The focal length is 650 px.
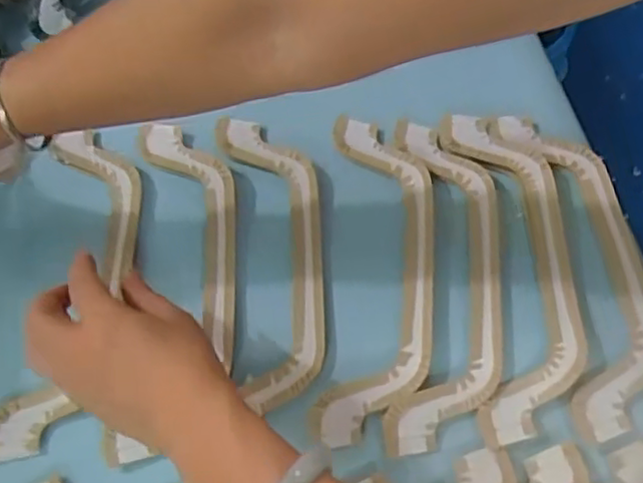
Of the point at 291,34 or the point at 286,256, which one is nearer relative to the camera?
the point at 291,34

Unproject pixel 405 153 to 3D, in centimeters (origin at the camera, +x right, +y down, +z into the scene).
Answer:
(7.1, -7.4, 54.6)

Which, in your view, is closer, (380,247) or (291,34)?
(291,34)

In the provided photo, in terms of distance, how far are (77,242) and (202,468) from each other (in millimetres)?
264

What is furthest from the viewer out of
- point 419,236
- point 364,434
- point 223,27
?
point 419,236

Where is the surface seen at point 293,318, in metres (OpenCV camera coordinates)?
(-0.020, 0.057, 0.491)

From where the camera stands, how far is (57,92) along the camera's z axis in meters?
0.351

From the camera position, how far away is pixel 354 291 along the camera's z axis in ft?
1.637

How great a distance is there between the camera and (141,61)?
33.7cm

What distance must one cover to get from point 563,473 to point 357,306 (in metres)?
0.183

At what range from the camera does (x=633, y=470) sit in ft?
1.484

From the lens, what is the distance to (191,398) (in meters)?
0.340

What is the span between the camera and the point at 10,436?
0.455m

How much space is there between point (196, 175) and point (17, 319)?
6.84 inches

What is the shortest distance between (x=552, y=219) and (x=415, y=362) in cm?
16.1

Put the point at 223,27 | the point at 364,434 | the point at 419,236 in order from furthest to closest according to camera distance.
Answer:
the point at 419,236 → the point at 364,434 → the point at 223,27

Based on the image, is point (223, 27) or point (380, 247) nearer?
point (223, 27)

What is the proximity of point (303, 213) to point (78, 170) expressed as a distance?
188 mm

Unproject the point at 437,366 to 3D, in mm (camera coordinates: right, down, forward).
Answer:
(84, 91, 477)

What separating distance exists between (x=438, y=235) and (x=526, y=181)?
88mm

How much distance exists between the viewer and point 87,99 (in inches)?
14.03

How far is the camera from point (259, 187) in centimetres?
54.0

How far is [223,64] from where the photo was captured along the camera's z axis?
1.105ft
